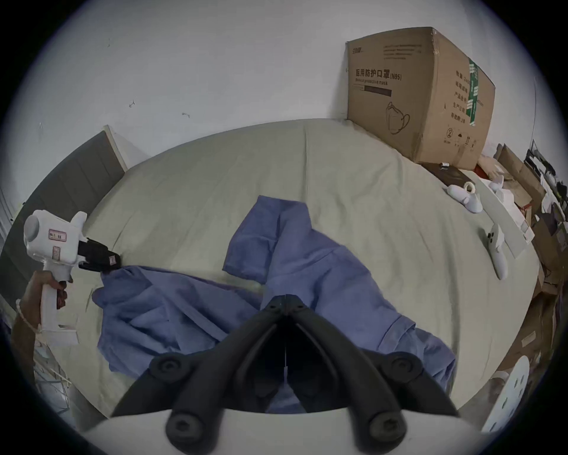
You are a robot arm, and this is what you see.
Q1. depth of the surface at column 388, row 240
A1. 0.236 metres

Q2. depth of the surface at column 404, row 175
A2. 0.360 metres

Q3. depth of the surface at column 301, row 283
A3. 0.192 metres

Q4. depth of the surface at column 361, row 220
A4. 0.270 metres

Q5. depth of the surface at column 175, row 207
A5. 0.353 metres

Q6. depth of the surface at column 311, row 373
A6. 0.063 metres

